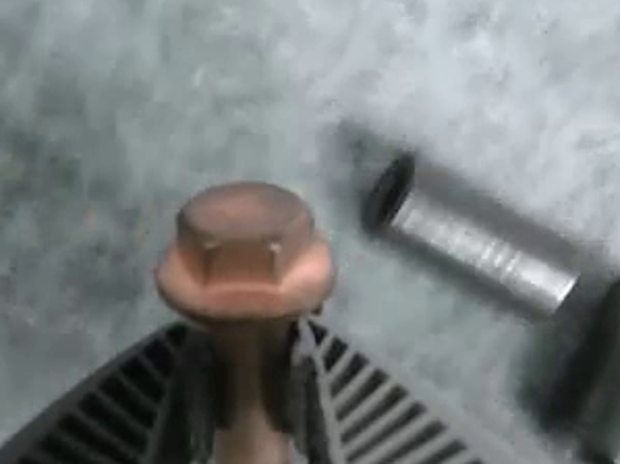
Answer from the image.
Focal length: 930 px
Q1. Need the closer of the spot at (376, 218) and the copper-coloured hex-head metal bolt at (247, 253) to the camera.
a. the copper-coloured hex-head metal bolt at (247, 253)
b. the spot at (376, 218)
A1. a

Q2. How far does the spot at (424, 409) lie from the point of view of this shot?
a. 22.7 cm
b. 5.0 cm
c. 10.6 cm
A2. c

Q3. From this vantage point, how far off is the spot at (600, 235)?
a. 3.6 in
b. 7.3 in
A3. b

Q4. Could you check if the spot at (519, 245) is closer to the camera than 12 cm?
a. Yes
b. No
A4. b

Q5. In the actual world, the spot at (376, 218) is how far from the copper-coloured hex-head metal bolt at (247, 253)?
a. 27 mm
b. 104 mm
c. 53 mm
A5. c

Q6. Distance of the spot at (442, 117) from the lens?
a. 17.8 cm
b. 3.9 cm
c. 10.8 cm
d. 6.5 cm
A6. a

